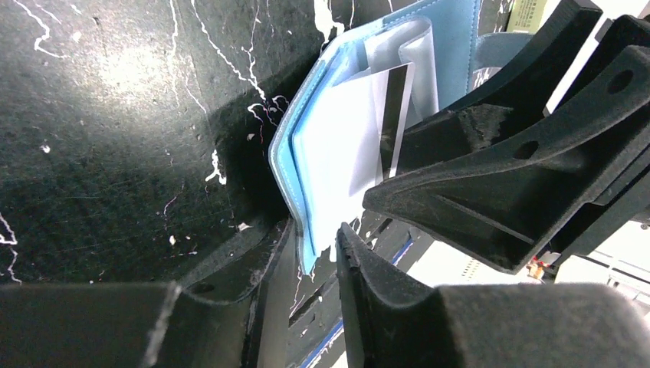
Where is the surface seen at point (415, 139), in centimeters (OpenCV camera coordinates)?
(5.5, -2.7, 18.9)

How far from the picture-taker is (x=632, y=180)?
11.8 centimetres

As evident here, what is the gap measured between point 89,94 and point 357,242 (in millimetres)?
91

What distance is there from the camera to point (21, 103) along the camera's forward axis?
3.05 inches

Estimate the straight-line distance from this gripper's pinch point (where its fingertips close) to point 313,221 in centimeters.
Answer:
1.0

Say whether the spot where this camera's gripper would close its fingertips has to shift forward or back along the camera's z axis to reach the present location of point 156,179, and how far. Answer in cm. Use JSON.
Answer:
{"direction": "back", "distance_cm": 3.8}

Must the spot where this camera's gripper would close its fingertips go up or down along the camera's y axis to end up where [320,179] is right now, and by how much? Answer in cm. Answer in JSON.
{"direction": "up", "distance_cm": 2.1}

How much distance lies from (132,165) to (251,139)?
0.157 ft

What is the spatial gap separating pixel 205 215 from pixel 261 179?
3.1 centimetres

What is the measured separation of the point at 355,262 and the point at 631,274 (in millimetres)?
800

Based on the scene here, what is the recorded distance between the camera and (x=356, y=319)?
0.080m

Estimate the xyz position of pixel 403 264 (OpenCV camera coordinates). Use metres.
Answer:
(0.098, 0.090, 0.385)

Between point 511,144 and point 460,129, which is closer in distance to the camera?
point 511,144

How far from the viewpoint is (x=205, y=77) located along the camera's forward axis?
0.111m

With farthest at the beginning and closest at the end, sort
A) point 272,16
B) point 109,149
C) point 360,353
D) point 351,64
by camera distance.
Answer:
1. point 351,64
2. point 272,16
3. point 109,149
4. point 360,353

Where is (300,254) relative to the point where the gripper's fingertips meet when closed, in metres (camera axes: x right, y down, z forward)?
(-0.007, 0.017, 0.021)

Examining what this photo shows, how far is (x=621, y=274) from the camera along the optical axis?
63.5 centimetres

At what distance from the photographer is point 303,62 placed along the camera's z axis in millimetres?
144

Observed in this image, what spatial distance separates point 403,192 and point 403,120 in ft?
0.144

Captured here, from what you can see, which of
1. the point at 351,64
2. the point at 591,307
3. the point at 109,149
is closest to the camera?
the point at 591,307

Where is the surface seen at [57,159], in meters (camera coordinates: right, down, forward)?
(-0.070, -0.007, 0.087)

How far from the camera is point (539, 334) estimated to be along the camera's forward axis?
0.031 m

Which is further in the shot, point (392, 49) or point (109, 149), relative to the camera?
point (392, 49)

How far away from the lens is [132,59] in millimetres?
92

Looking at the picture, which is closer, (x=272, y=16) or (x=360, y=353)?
(x=360, y=353)

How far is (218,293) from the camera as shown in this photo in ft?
0.234
